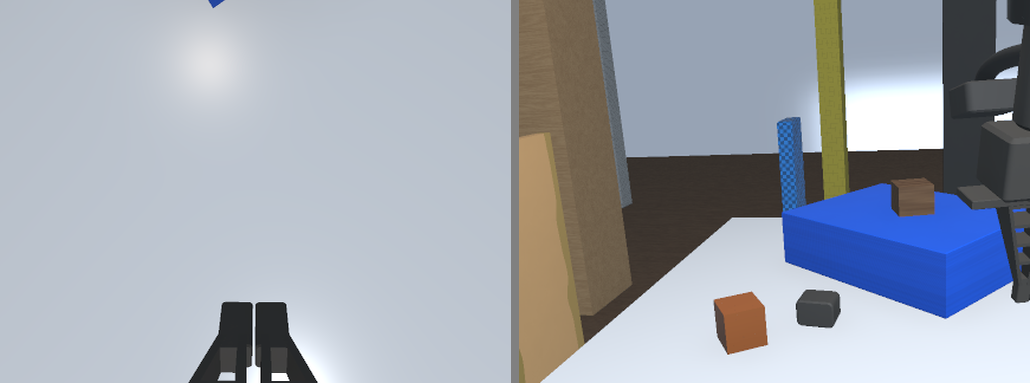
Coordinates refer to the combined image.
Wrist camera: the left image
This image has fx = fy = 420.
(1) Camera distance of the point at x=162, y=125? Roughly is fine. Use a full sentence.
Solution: The distance from the camera to the point at x=162, y=125 comes out to 0.18 m.
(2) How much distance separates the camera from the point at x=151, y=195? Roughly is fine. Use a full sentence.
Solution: In this image, the depth of the point at x=151, y=195 is roughly 0.18 m.
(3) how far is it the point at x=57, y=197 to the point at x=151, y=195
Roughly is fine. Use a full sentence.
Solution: The actual distance between the point at x=57, y=197 and the point at x=151, y=195 is close to 0.04 m.
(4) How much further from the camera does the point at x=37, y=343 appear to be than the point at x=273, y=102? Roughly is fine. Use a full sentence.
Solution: The front-to-back separation from the point at x=273, y=102 back to the point at x=37, y=343 is 0.03 m.
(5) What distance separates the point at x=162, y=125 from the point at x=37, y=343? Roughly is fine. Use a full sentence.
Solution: Going straight from the point at x=162, y=125 to the point at x=37, y=343 covers 0.12 m.
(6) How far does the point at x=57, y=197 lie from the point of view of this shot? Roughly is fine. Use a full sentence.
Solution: The depth of the point at x=57, y=197 is 0.18 m.
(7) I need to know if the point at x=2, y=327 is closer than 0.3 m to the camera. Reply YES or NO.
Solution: YES.
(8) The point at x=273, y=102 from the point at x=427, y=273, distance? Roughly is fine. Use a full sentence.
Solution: The point at x=427, y=273 lies at a distance from the point at x=273, y=102 of about 0.10 m.
